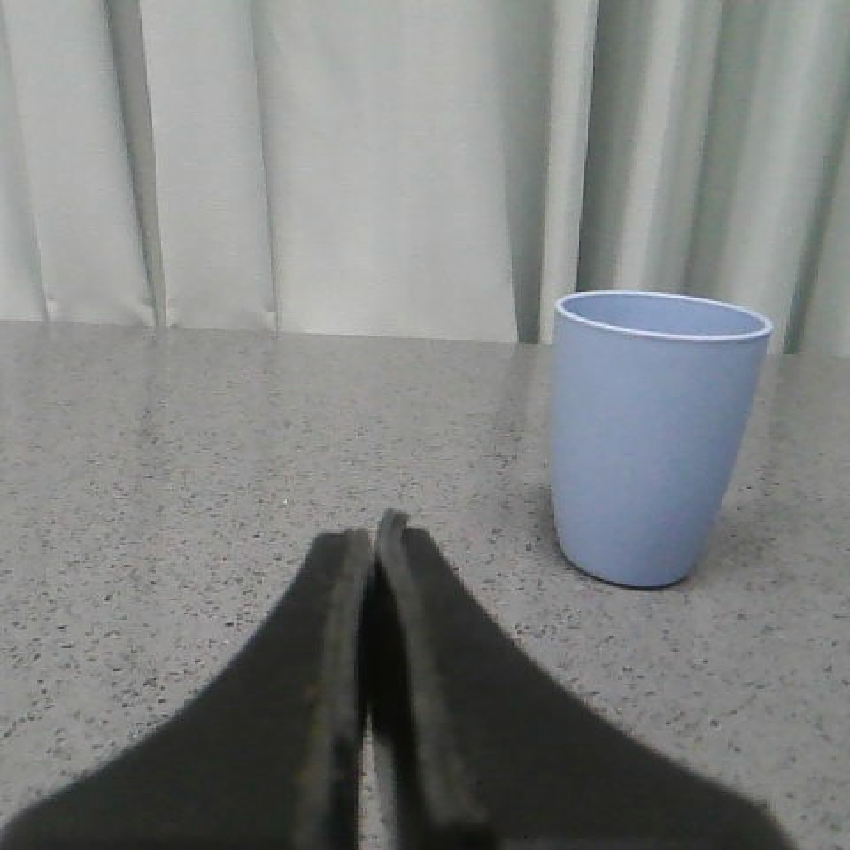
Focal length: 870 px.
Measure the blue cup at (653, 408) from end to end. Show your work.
True size ≈ 12.0 cm
Endpoints: (634, 584), (666, 294)
Size in the image = √((666 − 634)² + (584 − 294)²) = 292 px
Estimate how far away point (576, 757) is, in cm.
6.7
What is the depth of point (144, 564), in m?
0.344
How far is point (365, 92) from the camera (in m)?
0.642
